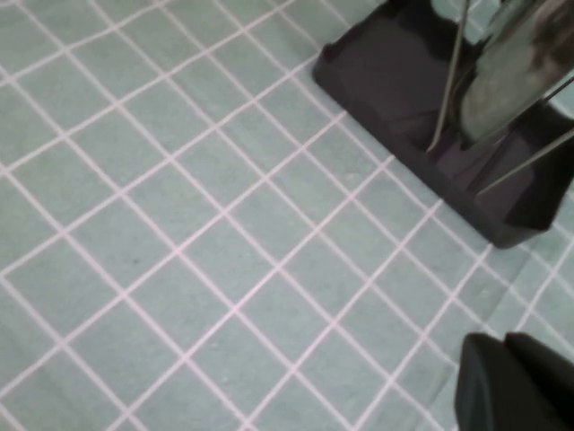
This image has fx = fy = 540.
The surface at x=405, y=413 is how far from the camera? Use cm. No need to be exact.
Roughly 32cm.
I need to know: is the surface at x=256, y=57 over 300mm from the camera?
Yes.
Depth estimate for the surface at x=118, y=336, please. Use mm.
Roughly 290mm.
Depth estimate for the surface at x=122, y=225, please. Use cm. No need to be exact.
Roughly 31cm.
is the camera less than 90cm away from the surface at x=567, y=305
Yes.
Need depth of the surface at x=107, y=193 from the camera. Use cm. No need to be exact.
Roughly 32cm.
